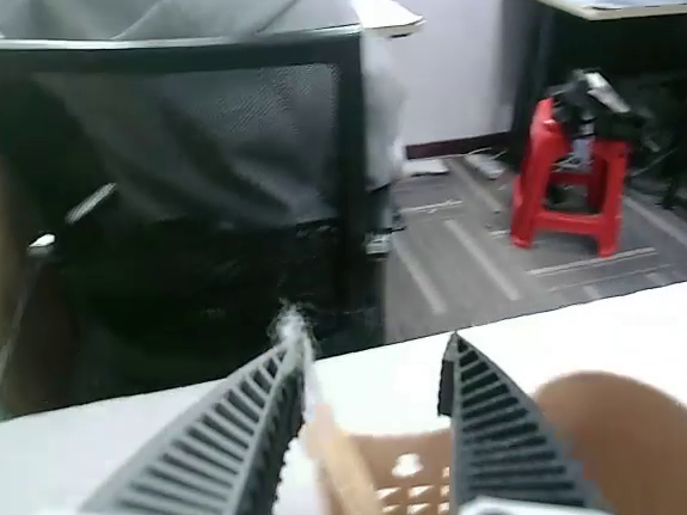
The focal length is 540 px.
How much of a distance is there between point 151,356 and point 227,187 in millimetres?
305

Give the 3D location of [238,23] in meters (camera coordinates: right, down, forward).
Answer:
(-0.122, -0.272, 0.623)

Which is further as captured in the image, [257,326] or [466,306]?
[466,306]

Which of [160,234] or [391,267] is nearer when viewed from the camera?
[160,234]

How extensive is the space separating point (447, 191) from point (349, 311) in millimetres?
1441

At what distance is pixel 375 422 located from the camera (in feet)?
1.393

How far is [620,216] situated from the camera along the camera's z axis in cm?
191.1

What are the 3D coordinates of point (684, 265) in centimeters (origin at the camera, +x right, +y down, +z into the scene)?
(107.8, 2.6, 173.0)

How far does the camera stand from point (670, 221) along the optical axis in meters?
1.915

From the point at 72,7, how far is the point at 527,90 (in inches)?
73.46

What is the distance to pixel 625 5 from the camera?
1.545 metres

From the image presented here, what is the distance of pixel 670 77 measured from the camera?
6.219 feet

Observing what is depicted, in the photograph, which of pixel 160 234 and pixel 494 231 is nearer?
pixel 160 234

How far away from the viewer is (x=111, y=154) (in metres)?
0.645

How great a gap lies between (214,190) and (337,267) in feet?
0.676

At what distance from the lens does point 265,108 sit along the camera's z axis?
60.0 centimetres

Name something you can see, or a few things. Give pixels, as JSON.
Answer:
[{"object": "stacked paper cups", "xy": [626, 441]}]

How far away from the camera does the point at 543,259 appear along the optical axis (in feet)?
5.861
